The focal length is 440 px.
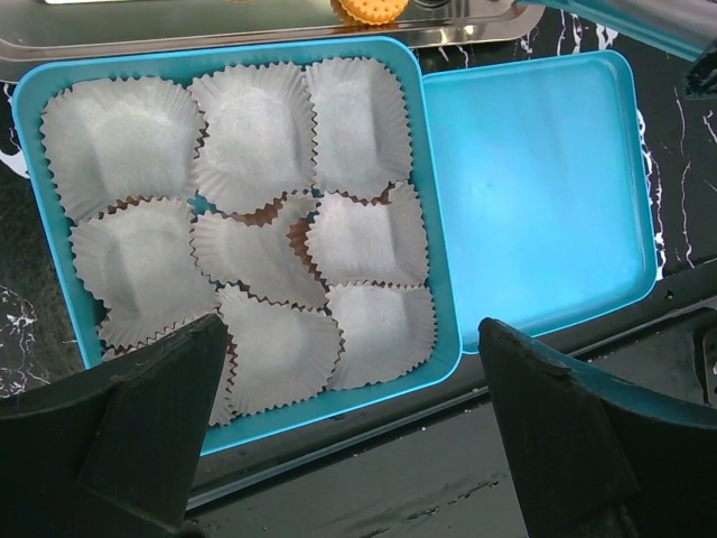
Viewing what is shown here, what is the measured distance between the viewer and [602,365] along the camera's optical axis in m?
0.346

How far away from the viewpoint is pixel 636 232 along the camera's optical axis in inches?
13.37

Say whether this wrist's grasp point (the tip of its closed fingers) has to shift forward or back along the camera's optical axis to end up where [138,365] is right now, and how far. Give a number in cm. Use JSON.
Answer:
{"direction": "back", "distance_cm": 5.3}

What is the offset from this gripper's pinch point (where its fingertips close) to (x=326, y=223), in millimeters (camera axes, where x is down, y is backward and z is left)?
(-47, -95, 17)

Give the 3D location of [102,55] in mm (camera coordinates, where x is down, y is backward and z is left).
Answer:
(-114, -226, 135)

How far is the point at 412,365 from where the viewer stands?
265mm

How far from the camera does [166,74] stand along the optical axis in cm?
21.3

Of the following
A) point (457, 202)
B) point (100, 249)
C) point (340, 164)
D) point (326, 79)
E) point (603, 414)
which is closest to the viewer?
point (603, 414)

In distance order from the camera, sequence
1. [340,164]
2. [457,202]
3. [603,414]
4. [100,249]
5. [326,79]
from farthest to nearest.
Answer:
[457,202] → [340,164] → [326,79] → [100,249] → [603,414]

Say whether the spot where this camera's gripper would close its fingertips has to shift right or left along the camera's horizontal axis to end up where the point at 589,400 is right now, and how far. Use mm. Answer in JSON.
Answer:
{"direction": "right", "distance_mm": 46}

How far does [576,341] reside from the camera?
0.343 m

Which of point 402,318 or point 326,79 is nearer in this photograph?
point 326,79

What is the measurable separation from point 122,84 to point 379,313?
181 millimetres

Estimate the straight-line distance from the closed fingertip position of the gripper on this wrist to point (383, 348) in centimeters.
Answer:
12.6

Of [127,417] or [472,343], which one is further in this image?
[472,343]

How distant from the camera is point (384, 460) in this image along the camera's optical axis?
298mm

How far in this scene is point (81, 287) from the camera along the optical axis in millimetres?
208

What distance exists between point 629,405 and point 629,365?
0.330 m

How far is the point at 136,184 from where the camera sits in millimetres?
235

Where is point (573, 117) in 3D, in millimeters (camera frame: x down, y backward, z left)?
(-113, -315, -155)

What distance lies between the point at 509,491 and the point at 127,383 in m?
0.322

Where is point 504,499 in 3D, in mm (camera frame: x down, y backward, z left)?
(170, -326, -109)

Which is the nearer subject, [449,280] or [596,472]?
[596,472]

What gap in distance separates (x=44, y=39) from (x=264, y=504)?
29.0cm

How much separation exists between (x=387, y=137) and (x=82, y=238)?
0.174 meters

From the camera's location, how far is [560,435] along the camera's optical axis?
9.3cm

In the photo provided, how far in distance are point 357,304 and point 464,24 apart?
0.634 feet
